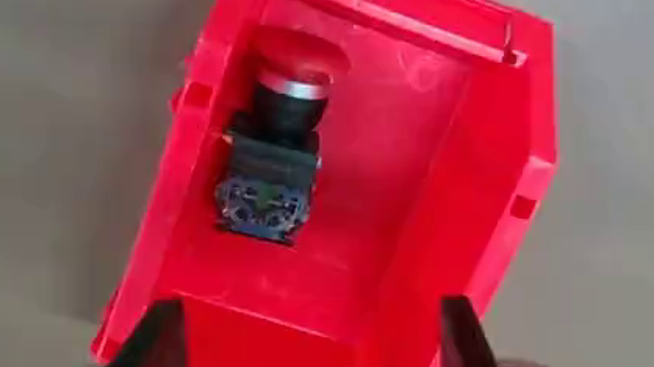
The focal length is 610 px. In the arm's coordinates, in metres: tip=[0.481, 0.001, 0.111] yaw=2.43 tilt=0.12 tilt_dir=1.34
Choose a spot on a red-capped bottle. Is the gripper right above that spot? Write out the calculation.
Red-capped bottle: pixel (277, 144)
Where the gripper would land: (316, 209)
Offset right in the picture: about -0.014 m
Offset up in the picture: about 0.025 m
Picture right, in the arm's axes = (cos(yaw), sin(yaw)) = (cos(2.43), sin(2.43)) = (-0.757, 0.653)
Picture up, in the arm's axes = (-sin(yaw), cos(yaw)) = (-0.653, -0.757)
Move = offset right * picture right + offset up * picture up = -0.014 * (-0.757, 0.653) + 0.025 * (-0.653, -0.757) = (-0.006, -0.028) m
Goal = tip + move = (0.481, 0.001) + (-0.006, -0.028) = (0.475, -0.027) m
Length of the move = sqrt((-0.006)^2 + (-0.028)^2) = 0.029 m
Lined up (within 0.02 m)? 0.029 >= 0.02, so no
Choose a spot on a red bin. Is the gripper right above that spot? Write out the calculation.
Red bin: pixel (363, 258)
Where the gripper would land: (316, 209)
Offset right in the picture: about 0.019 m
Offset up in the picture: about -0.034 m
Picture right, in the arm's axes = (cos(yaw), sin(yaw)) = (cos(2.43), sin(2.43)) = (-0.757, 0.653)
Picture up, in the arm's axes = (-sin(yaw), cos(yaw)) = (-0.653, -0.757)
Move = offset right * picture right + offset up * picture up = 0.019 * (-0.757, 0.653) + (-0.034) * (-0.653, -0.757) = (0.008, 0.038) m
Goal = tip + move = (0.481, 0.001) + (0.008, 0.038) = (0.489, 0.039) m
Length of the move = sqrt(0.008^2 + 0.038^2) = 0.039 m
Lined up (within 0.02 m)? 0.039 >= 0.02, so no
